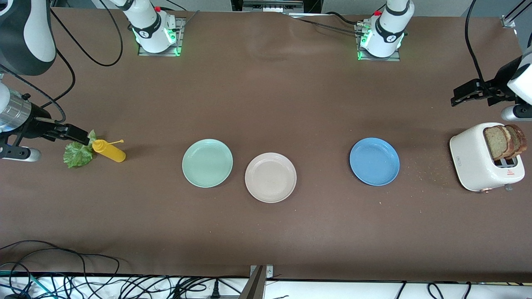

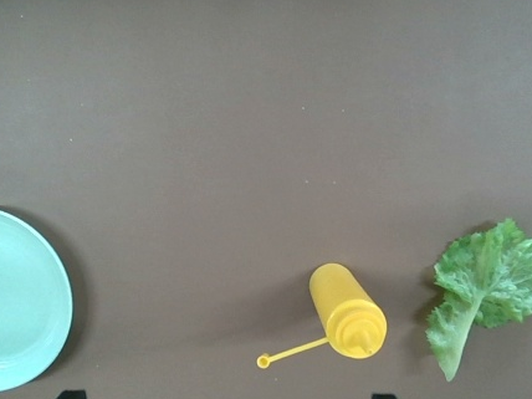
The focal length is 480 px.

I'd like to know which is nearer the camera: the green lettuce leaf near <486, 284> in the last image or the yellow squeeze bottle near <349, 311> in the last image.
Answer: the yellow squeeze bottle
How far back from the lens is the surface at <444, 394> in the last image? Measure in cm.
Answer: 52.3 cm
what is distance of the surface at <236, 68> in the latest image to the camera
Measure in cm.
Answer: 49.4 cm
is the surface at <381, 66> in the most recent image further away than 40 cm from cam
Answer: yes
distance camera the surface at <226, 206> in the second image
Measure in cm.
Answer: 50.5 cm
